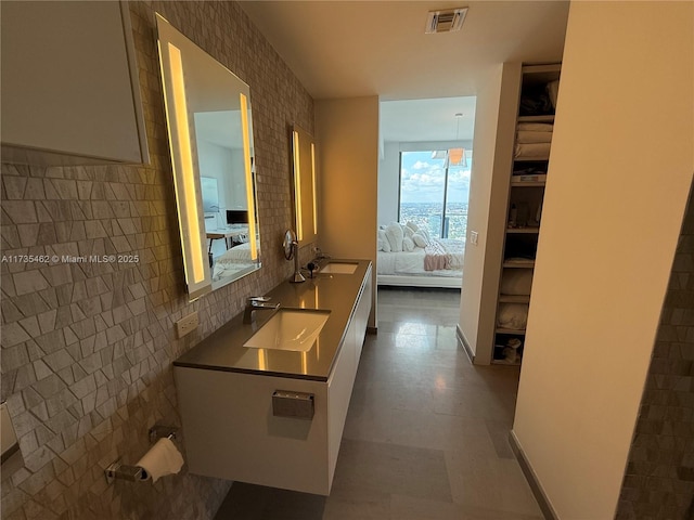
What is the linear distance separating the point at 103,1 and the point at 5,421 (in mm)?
901

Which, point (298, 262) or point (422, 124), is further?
point (422, 124)

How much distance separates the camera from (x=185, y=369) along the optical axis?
3.84 feet

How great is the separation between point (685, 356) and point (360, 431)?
169cm

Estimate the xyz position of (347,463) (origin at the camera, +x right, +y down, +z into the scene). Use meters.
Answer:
(0.00, 1.22, 1.77)

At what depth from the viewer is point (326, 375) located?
1.08 m

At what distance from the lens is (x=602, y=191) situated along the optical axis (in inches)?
45.3

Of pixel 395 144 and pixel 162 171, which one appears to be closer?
pixel 162 171

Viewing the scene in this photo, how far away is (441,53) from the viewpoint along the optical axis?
2.10 metres

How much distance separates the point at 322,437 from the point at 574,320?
1.18 metres

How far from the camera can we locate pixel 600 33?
1.18m

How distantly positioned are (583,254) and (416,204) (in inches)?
245

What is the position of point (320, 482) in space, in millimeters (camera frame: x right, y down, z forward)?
(-104, 872, 1152)

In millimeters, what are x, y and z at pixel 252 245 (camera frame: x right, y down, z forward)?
(-546, -84, 1696)

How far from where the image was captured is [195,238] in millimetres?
1210

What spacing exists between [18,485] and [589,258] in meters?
1.90

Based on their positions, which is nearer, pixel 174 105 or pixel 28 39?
pixel 28 39

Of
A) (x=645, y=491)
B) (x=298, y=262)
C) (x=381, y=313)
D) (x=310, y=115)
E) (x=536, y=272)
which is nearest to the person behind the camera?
(x=645, y=491)

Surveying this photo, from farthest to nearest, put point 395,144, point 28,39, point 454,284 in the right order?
point 395,144, point 454,284, point 28,39

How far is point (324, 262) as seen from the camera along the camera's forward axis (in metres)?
3.14

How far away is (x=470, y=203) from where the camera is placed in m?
3.12

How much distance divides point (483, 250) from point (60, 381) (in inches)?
109

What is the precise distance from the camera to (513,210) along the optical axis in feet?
8.97
